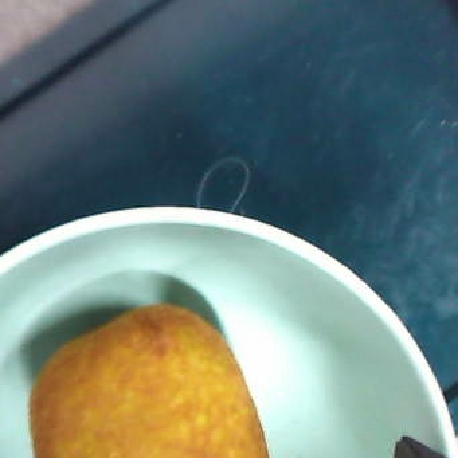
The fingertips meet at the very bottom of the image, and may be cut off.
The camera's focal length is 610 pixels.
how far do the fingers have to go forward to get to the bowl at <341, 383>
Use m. approx. 0.044 metres
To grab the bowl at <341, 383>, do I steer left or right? right
